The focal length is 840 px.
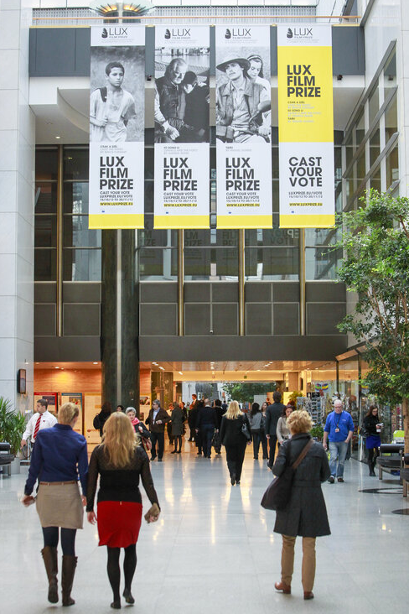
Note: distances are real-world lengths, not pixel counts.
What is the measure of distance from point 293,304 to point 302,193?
8688 millimetres

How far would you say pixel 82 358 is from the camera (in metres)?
29.2

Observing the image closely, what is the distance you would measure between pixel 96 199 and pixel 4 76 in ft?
17.2

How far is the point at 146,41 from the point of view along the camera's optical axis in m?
25.4

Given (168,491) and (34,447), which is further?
(168,491)

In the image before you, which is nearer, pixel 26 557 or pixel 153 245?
pixel 26 557

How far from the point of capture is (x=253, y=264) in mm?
29768

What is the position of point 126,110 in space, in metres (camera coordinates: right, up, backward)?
(-2.09, 5.31, -22.53)

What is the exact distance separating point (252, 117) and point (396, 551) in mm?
15093

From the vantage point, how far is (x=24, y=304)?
23725 mm

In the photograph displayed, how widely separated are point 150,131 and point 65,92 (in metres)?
5.31

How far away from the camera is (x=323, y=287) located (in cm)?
2957

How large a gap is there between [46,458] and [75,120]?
2287 cm

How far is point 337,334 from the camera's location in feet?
96.2

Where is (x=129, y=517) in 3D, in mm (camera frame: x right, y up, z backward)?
(-562, -1580, -6295)

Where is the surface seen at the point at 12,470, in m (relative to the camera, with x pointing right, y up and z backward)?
(-4.39, -3.74, -19.25)

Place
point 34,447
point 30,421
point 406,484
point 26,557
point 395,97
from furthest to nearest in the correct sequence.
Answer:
point 395,97 > point 30,421 > point 406,484 > point 26,557 > point 34,447

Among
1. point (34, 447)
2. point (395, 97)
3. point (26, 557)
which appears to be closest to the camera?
point (34, 447)

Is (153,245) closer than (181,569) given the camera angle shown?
No

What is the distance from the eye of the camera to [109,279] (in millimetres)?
28826

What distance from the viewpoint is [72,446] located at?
22.1ft

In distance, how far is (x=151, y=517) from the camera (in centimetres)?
640

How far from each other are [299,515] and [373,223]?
881 cm
